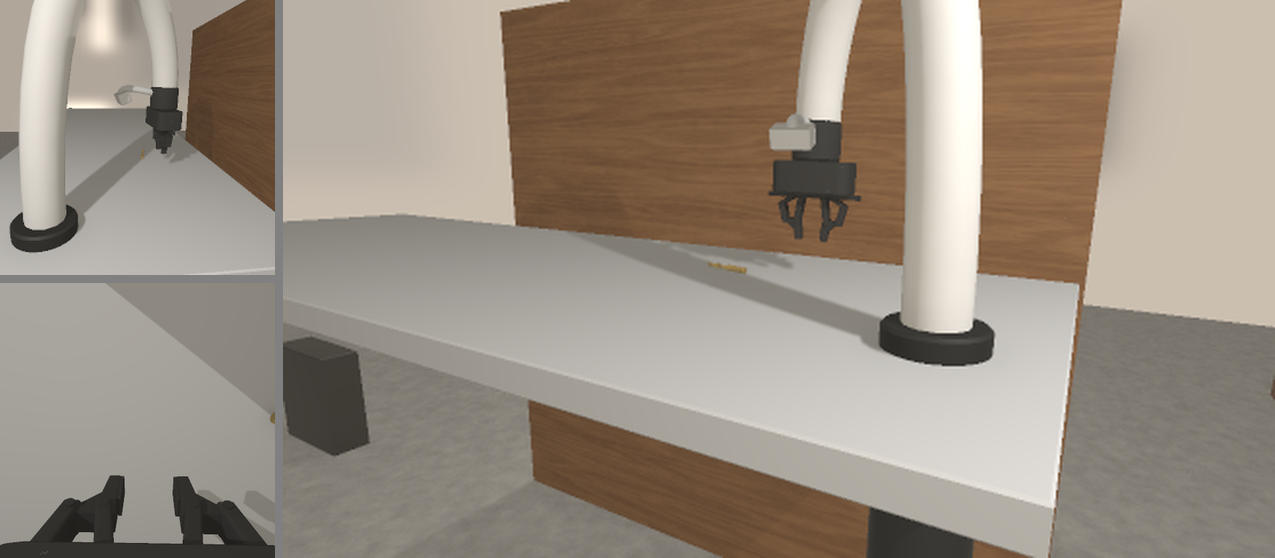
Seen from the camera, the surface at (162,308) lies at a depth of 14.7 centimetres.
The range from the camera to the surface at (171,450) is 18.5 centimetres.
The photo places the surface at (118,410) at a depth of 17.3 centimetres.
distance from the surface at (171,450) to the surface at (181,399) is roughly 3.9 centimetres
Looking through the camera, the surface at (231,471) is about 19.1 centimetres away.
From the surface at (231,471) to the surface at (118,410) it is 9.7 centimetres.
